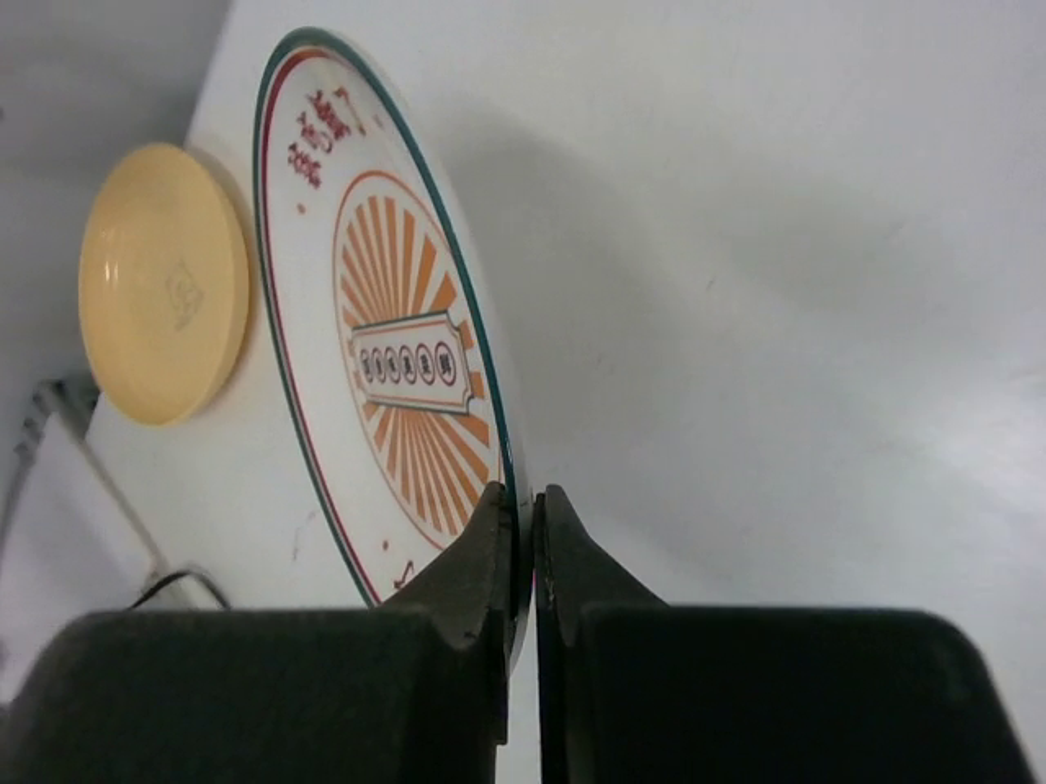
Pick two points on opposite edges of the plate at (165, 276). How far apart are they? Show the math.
True size ≈ 19.1 cm
Edge pixels: (164, 144), (164, 423)
Apparent size = 423 − 144 = 279 px
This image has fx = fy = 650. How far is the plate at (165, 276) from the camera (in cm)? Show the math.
Distance from the camera = focal length × true size ÷ apparent size = 650 × 19.1 ÷ 279 = 44.5 cm
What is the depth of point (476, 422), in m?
0.17
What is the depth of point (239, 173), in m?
0.42
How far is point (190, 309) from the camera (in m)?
0.46
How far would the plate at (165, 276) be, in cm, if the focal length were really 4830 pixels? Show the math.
Distance from the camera = focal length × true size ÷ apparent size = 4830 × 19.1 ÷ 279 = 330.7 cm
